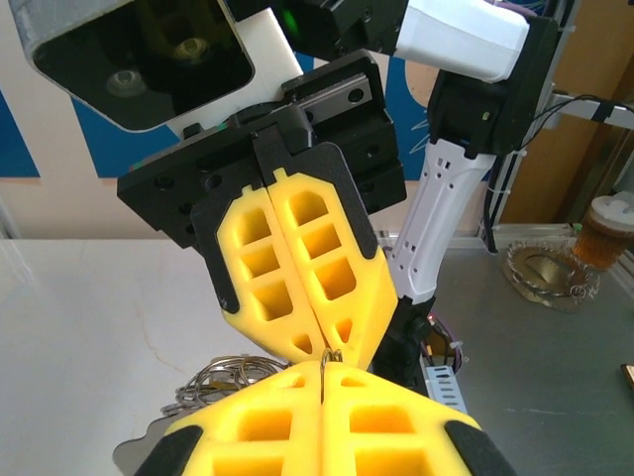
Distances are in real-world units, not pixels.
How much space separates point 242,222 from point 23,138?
801mm

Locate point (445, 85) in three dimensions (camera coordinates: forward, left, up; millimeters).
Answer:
(379, -125, 148)

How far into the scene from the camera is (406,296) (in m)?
0.478

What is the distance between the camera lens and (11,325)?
627mm

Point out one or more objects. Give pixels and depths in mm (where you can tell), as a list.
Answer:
- glass dish [543,274]
- plastic cup [604,230]: 710 mm

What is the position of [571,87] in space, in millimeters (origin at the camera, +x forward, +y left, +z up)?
(872, -573, 338)

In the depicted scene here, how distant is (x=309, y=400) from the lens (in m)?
0.072

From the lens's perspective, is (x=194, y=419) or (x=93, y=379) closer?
(x=194, y=419)

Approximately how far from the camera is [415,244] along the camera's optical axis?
0.459 m

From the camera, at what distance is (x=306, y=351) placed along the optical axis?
113 mm

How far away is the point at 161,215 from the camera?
145mm

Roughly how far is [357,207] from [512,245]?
78.8 centimetres

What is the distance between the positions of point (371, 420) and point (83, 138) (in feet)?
2.641

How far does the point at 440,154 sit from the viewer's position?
417mm

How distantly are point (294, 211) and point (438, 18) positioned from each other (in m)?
0.230

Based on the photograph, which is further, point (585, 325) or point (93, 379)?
point (585, 325)

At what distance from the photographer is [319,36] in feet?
0.667

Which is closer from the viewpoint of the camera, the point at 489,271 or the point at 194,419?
the point at 194,419
